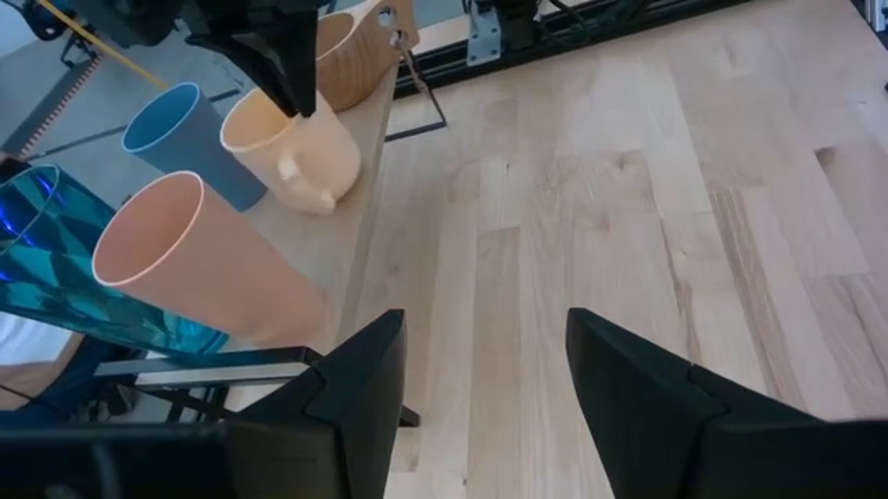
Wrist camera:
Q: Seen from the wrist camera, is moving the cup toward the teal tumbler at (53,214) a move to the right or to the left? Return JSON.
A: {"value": "left"}
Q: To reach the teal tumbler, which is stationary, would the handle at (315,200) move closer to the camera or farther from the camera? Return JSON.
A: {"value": "closer"}
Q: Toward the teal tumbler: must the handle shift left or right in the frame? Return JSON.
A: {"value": "left"}
